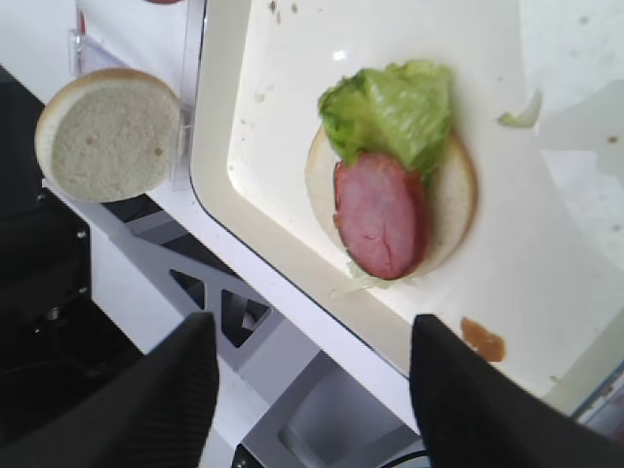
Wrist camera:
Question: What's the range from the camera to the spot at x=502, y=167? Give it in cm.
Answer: roughly 20.4 cm

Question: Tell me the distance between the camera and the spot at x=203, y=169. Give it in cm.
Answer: roughly 31.3 cm

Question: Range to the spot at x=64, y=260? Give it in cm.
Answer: roughly 44.0 cm

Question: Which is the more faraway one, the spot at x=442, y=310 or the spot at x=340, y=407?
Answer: the spot at x=340, y=407

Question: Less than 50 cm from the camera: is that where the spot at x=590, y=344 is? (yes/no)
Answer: yes

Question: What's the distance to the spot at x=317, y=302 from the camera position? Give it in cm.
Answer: roughly 27.4 cm

